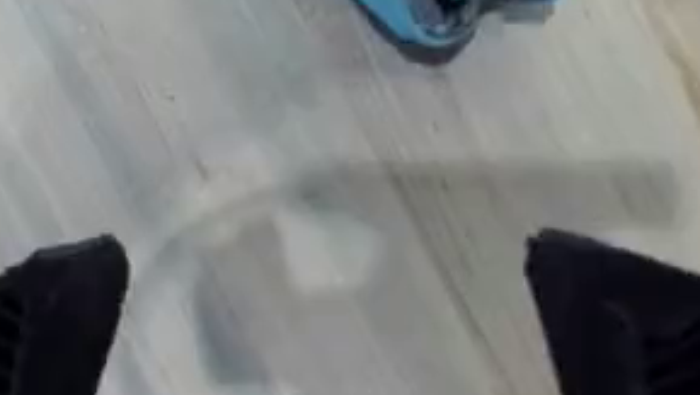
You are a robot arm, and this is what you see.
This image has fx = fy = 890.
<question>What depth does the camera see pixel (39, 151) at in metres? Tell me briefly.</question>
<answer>Estimated at 0.409 m.</answer>
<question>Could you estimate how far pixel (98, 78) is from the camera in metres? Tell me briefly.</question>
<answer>Close to 0.406 m.</answer>
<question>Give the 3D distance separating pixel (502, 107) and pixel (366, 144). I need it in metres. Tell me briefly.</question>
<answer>They're about 0.064 m apart.</answer>
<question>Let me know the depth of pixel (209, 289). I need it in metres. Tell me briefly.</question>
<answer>Somewhere near 0.414 m.</answer>
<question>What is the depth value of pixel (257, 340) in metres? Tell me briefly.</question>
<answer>0.416 m, roughly.</answer>
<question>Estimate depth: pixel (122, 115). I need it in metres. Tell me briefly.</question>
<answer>The depth is 0.407 m.</answer>
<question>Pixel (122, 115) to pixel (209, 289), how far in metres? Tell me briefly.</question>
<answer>approx 0.091 m</answer>
